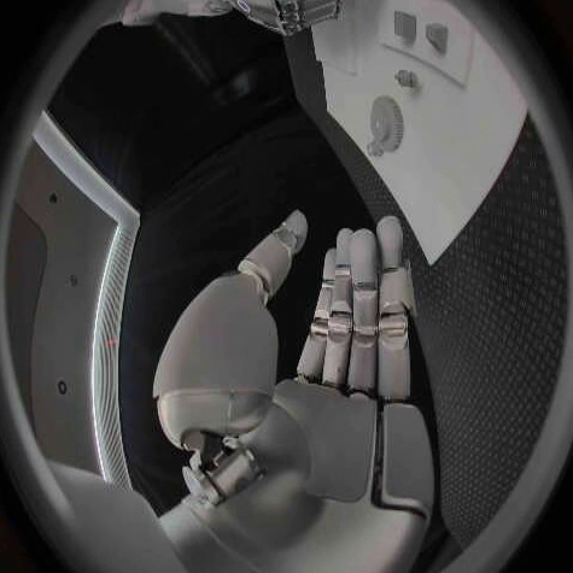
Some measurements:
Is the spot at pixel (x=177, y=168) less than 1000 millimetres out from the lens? no
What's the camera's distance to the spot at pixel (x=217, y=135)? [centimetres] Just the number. 117.4
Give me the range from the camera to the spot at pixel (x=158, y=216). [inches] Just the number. 48.7
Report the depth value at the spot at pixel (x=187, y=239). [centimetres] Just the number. 100.7
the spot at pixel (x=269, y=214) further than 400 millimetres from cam yes
